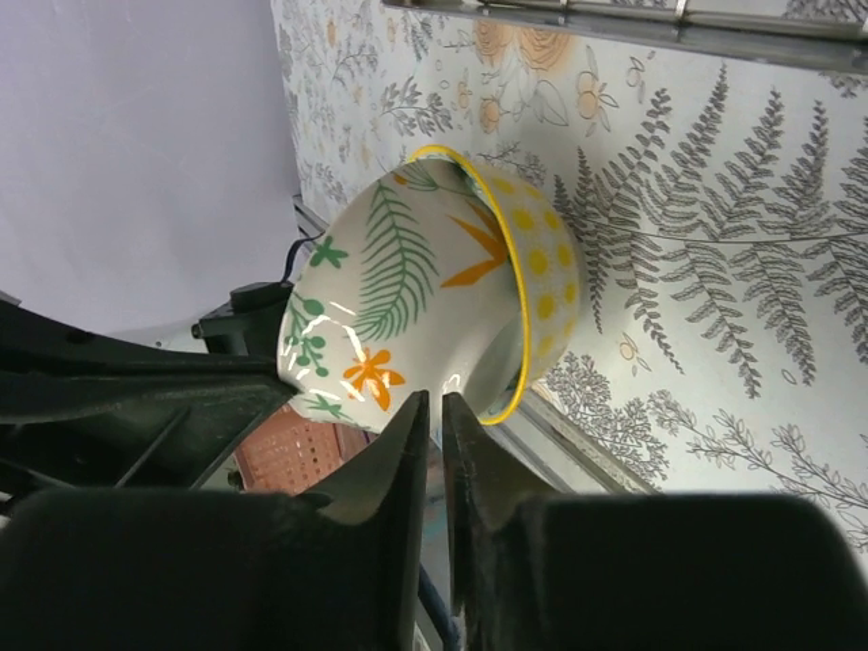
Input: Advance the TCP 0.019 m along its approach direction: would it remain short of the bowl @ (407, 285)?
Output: Yes
